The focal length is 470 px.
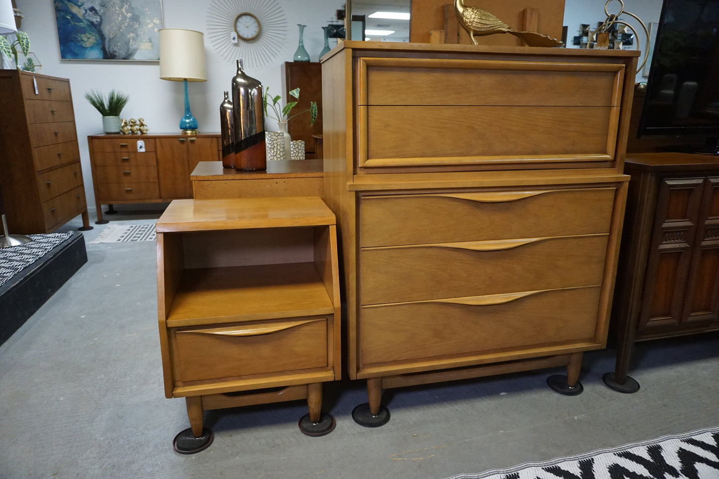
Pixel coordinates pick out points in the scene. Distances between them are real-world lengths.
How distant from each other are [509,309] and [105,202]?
12.2 feet

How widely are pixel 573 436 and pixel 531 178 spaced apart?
771mm

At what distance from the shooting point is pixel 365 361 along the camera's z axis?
4.58ft

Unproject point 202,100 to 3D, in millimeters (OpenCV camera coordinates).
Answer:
(-1450, -1280, 4379)

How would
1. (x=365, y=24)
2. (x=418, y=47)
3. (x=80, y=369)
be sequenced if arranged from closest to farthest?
1. (x=418, y=47)
2. (x=80, y=369)
3. (x=365, y=24)

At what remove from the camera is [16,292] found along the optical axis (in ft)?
6.75

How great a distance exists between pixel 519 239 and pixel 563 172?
0.77 feet

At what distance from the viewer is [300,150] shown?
2691 mm

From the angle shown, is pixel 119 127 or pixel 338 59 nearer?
pixel 338 59

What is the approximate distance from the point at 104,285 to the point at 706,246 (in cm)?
276

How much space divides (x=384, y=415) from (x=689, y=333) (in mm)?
1155

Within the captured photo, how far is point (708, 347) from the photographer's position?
195 cm

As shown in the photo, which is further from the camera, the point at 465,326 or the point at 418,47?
the point at 465,326

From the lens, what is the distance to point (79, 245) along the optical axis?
286 centimetres

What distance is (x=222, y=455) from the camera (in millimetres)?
1328

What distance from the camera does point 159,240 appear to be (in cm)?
124

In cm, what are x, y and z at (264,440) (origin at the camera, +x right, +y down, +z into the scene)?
(-28, 59, 139)

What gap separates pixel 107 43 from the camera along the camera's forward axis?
13.4ft

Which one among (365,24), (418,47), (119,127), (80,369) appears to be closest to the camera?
(418,47)

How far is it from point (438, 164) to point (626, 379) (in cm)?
109

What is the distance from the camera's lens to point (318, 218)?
4.33ft

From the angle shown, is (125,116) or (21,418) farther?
(125,116)

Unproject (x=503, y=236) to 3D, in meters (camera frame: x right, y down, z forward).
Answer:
(0.42, -0.01, 1.40)
